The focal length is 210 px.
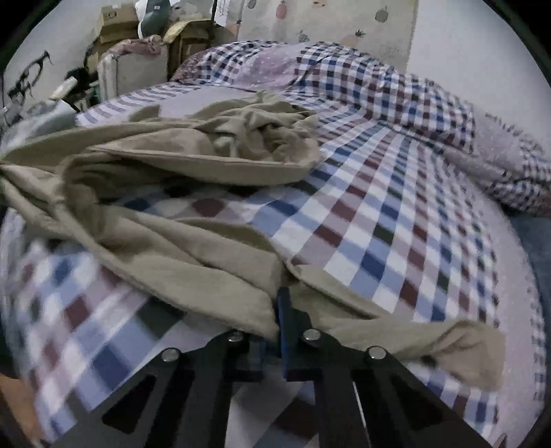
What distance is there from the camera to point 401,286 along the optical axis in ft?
0.54

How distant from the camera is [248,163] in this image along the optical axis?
0.18m

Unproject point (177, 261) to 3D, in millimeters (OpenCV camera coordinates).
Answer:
(-56, 14, 117)

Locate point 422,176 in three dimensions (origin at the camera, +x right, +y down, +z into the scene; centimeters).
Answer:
(29.5, -12.2, 32.7)

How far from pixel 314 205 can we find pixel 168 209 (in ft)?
0.47

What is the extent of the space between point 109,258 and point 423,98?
2.565 ft

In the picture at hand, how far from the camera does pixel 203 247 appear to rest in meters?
0.13

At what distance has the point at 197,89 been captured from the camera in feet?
1.97

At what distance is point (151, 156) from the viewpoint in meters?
0.15

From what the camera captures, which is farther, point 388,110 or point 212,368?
point 388,110

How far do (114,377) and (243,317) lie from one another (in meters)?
0.09

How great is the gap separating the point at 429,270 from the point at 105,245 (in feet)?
1.00

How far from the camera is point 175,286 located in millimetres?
105

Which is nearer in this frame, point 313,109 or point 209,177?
point 209,177

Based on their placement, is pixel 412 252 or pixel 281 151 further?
pixel 281 151

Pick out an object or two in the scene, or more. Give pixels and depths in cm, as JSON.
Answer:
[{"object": "small-check quilt", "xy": [378, 90], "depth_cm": 47.6}]

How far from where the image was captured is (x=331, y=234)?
0.620 ft

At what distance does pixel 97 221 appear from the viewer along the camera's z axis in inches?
5.05
